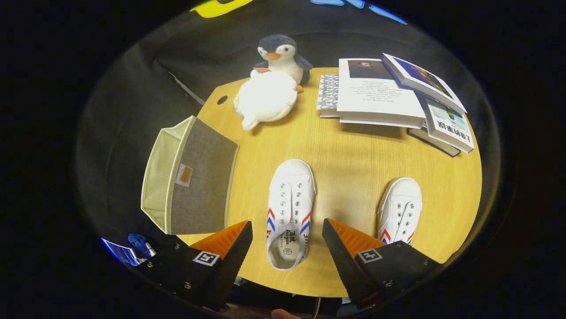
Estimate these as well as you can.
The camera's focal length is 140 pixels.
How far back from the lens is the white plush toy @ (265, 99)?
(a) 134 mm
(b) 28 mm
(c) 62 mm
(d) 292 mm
d

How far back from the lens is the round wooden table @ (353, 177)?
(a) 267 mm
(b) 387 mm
a

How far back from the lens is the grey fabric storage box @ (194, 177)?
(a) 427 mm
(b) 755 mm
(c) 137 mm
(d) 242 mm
d

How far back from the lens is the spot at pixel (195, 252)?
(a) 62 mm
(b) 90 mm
a

